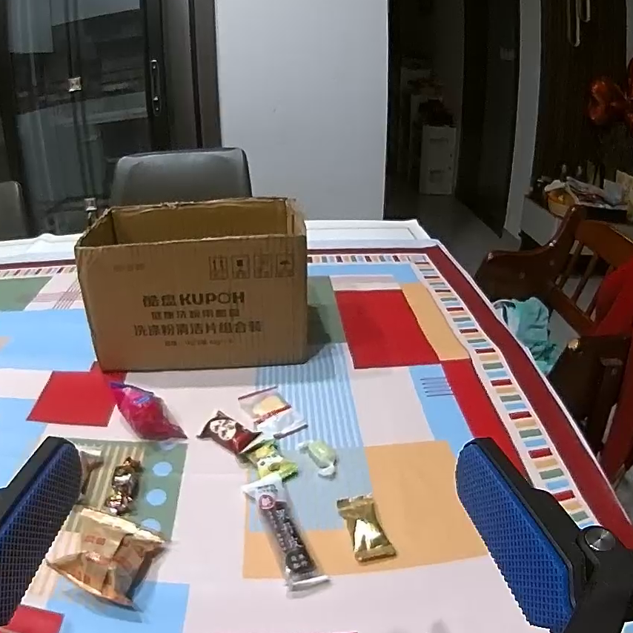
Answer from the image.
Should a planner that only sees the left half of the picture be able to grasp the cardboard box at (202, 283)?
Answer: Yes.
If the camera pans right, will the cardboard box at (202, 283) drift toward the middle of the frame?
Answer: No.
